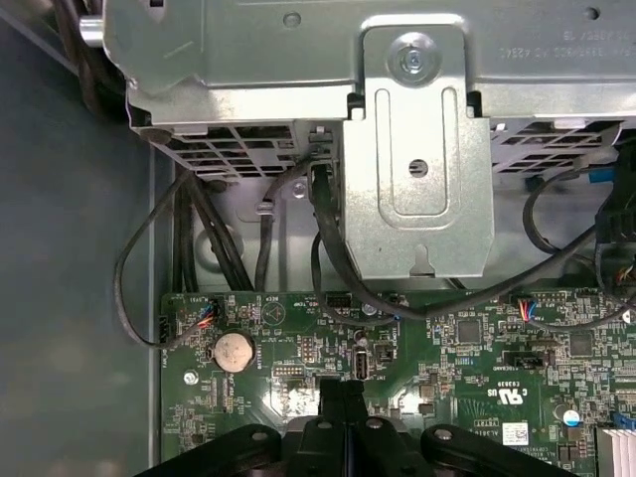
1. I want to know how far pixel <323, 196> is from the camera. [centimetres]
14.4 cm
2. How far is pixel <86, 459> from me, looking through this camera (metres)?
0.146 m
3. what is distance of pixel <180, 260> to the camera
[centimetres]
22.4 cm
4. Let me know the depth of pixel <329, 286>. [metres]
0.218 m
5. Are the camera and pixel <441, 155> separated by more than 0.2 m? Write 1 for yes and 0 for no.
0
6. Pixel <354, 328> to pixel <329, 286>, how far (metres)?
0.027 m
